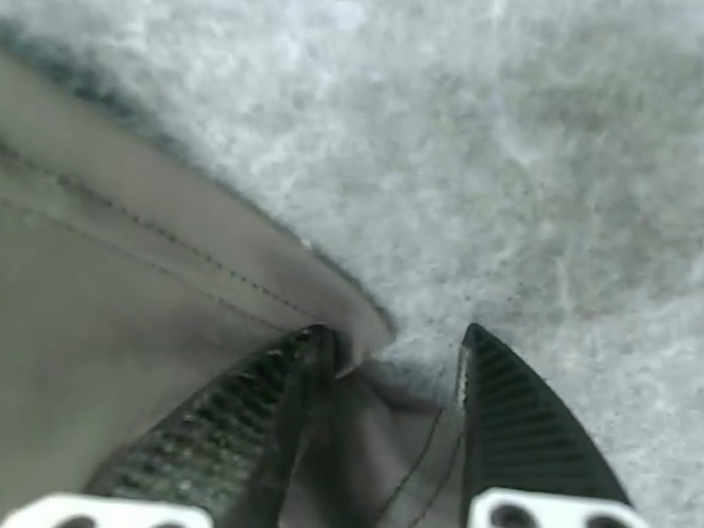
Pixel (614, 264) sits 12.2 centimetres from the camera.
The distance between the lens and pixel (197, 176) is 11.3 centimetres.
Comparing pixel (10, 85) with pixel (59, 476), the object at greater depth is pixel (59, 476).
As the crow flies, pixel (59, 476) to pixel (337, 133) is 10.9 centimetres.
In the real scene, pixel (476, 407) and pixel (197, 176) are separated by 6.9 centimetres, point to point.
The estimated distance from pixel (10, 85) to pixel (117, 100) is 1.8 centimetres.
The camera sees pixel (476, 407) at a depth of 10.0 centimetres.
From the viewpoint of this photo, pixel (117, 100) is 10.7 centimetres away.
